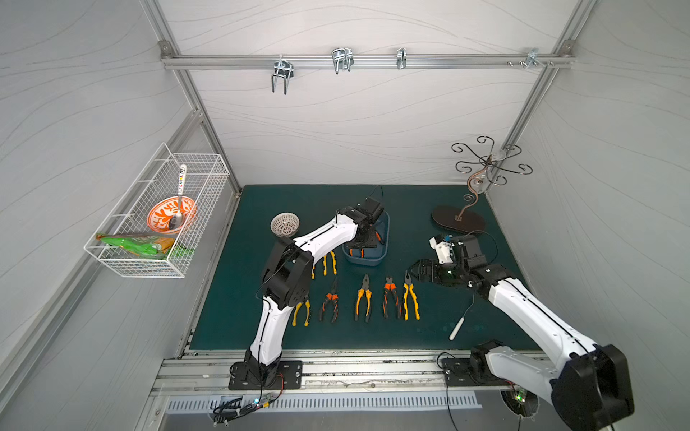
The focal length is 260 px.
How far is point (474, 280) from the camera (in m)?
0.596
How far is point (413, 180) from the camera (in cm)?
124.4
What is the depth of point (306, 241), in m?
0.576
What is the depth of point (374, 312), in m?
0.872
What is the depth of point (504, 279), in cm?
57.5
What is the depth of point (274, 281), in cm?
55.4
